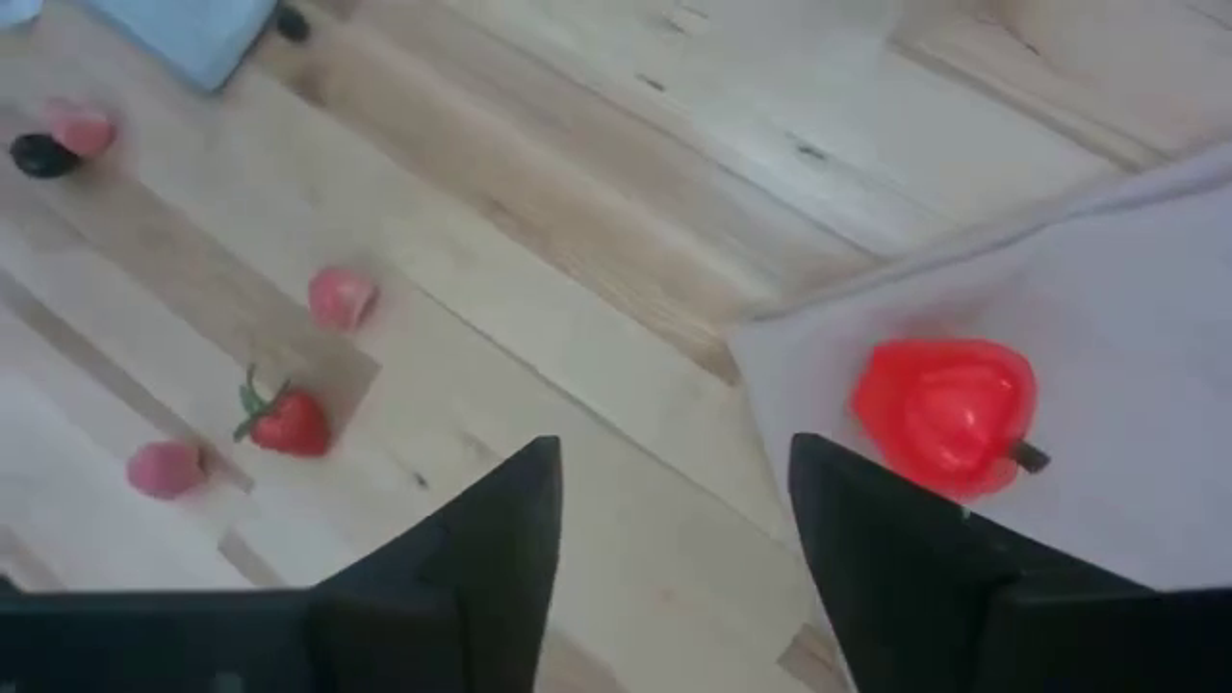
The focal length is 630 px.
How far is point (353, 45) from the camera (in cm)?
31.3
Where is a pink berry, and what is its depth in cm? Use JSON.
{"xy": [164, 464], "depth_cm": 30.8}
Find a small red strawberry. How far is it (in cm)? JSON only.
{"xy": [283, 426], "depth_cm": 28.8}
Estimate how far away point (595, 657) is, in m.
0.283
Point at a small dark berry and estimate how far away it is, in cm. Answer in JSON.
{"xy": [41, 154], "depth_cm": 33.3}
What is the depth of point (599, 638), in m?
0.283
